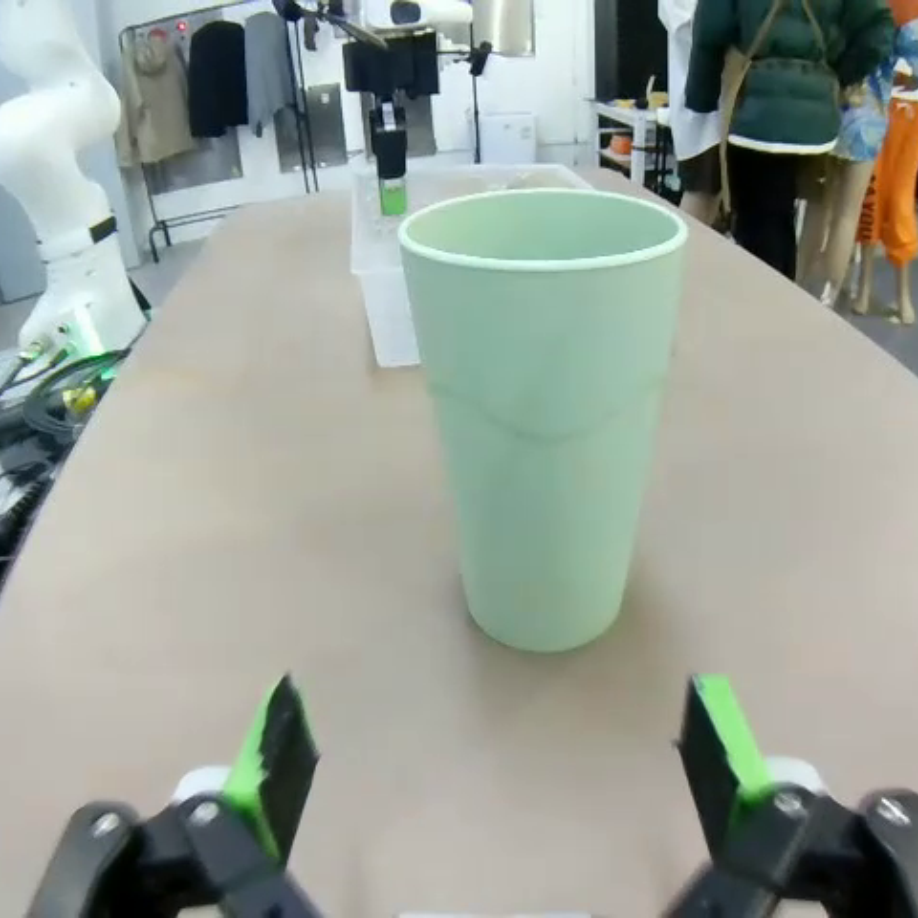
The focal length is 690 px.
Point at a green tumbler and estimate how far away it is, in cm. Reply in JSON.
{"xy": [546, 291], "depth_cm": 16.8}
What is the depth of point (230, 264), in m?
0.69
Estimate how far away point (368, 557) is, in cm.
31.5
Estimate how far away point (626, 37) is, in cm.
324.4
